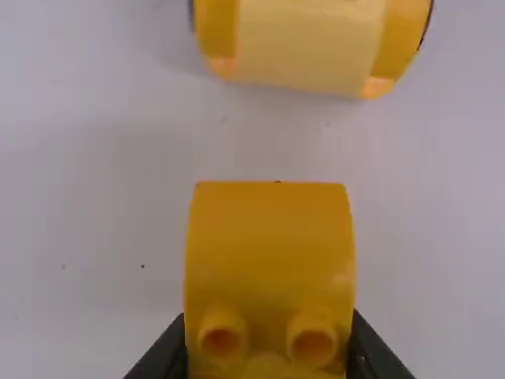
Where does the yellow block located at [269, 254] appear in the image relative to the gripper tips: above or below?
above

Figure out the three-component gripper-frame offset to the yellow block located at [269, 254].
0.0 inches right / 1.2 inches up / 0.4 inches back

